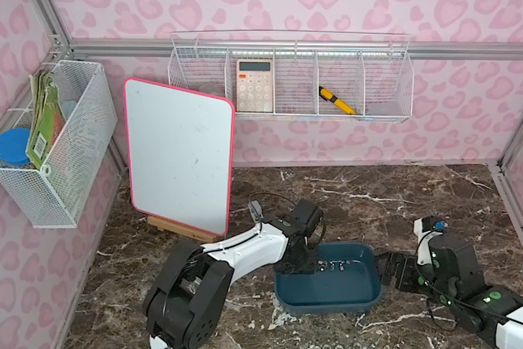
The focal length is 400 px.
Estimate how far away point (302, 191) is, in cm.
117.3
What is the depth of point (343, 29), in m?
0.96
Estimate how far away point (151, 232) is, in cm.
108.3
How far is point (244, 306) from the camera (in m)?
0.94
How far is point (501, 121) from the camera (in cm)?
116.1
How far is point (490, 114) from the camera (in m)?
1.14
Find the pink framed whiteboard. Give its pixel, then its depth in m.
(173, 155), 1.360 m
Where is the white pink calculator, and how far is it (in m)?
(255, 76), 0.964 m
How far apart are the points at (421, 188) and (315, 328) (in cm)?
53.2
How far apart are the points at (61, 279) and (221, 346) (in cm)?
44.3
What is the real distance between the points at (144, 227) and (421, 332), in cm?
75.1
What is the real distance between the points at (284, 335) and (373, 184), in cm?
52.0
